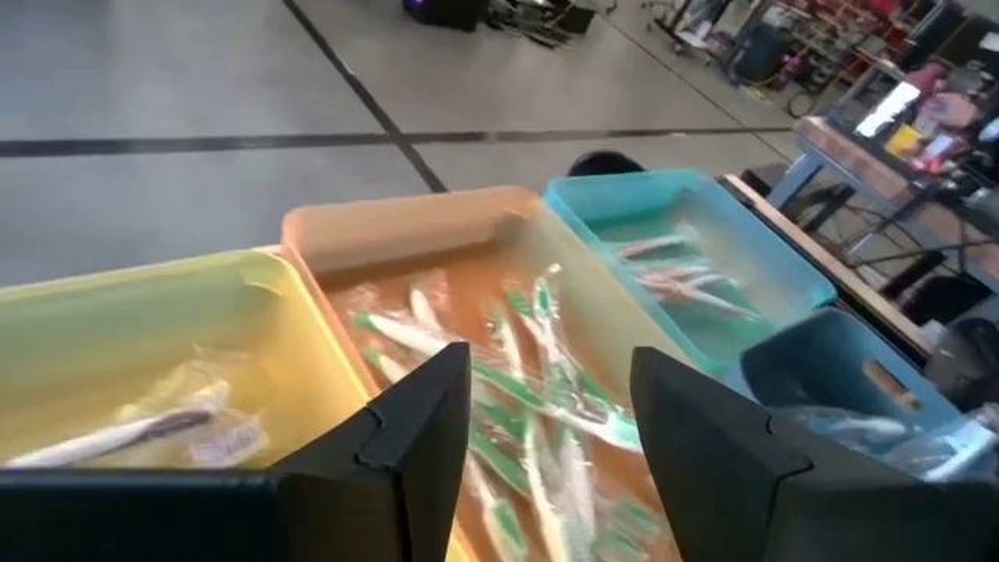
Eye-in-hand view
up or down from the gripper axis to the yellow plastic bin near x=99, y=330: down
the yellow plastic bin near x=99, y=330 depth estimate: 21 centimetres
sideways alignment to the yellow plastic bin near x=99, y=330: 18 centimetres to the left
